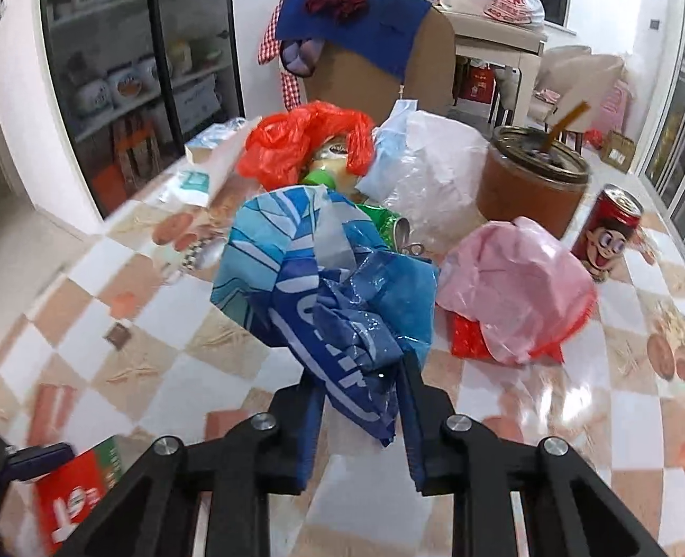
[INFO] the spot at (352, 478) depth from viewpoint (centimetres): 15.6
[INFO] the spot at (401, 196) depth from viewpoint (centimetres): 27.6
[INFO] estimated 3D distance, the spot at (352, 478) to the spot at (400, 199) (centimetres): 22.1
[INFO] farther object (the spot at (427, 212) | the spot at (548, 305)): spot at (427, 212)
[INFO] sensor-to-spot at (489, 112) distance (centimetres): 215.3
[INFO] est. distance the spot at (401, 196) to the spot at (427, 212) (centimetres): 2.7
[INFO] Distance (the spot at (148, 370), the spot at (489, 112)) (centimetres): 272.4
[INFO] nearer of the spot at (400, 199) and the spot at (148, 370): spot at (148, 370)
